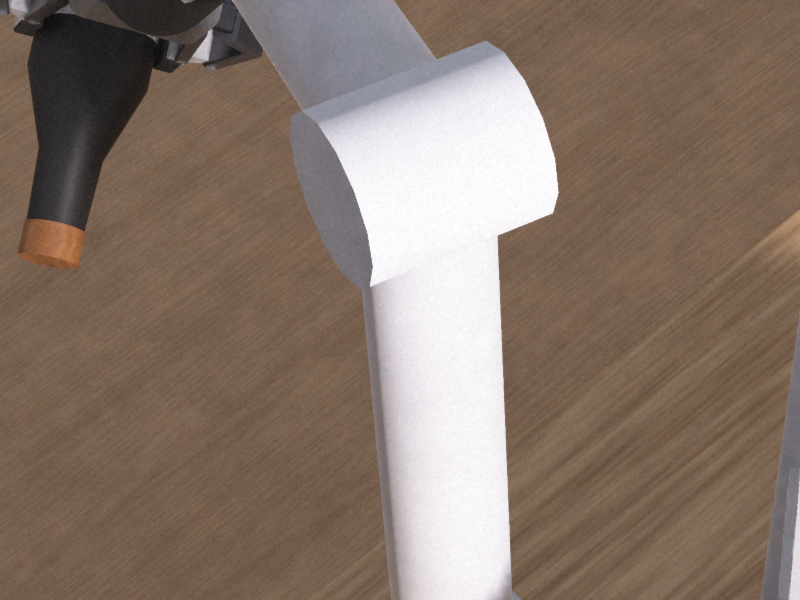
Operator: From this vantage point, how far off is the bottle near (77, 124)? Roughly is fine. Answer in a sentence.
Robot: The bottle near (77, 124) lies at roughly 1.4 m from the camera.
Operator: From this vantage point, how far off is the spot at (659, 404)? Roughly is fine. Answer in a sentence.
Robot: The distance between the lens and the spot at (659, 404) is 1.4 m.
Operator: Judging from the image, how far is the bottle near (77, 124) from the spot at (98, 197)? Roughly is fine. Answer in a sentence.
Robot: As the crow flies, the bottle near (77, 124) to the spot at (98, 197) is 1.1 m.
Operator: depth of the spot at (473, 373)
Roughly is fine. Answer in a sentence.
Robot: The range from the camera to the spot at (473, 373) is 1.0 m.
Operator: I'm wondering how far the spot at (787, 479) is from the spot at (659, 404). Roughly is fine. Answer in a sentence.
Robot: Between the spot at (659, 404) and the spot at (787, 479), the distance is 0.2 m.
Operator: Which is closer to the camera if you compare the spot at (798, 535) and the spot at (787, 479)? Answer in a sentence.
Robot: In the depth comparison of the spot at (798, 535) and the spot at (787, 479), the closer one is the spot at (798, 535).
Operator: Say the depth of the spot at (768, 493). Roughly is fine. Answer in a sentence.
Robot: In this image, the depth of the spot at (768, 493) is roughly 1.4 m.
Operator: What's the range from the camera to the spot at (98, 197)? Roughly is fine. Answer in a sentence.
Robot: The range from the camera to the spot at (98, 197) is 2.5 m.
